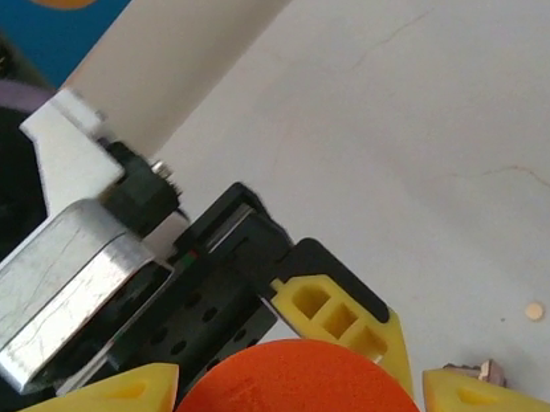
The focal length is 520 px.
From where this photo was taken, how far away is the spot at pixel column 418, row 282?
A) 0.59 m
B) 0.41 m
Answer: B
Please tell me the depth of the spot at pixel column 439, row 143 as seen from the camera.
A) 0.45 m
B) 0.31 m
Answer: A
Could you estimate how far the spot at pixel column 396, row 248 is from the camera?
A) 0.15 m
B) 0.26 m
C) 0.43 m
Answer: C
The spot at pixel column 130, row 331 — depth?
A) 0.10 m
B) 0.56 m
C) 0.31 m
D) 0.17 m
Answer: D
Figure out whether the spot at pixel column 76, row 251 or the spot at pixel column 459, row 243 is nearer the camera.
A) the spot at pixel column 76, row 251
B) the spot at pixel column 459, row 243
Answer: A
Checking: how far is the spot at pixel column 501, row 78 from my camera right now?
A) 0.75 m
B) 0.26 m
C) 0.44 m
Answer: C
